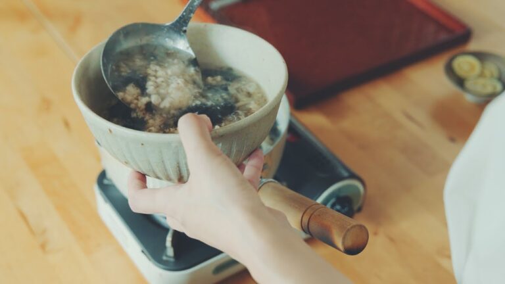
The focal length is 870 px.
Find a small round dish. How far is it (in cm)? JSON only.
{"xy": [462, 81], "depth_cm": 102.4}
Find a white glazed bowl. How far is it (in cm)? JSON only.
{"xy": [170, 146], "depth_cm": 63.8}
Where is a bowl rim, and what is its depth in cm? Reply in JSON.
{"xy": [176, 137], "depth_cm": 63.2}
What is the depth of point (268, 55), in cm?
73.7
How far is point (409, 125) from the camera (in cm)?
99.3
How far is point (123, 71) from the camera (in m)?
0.742
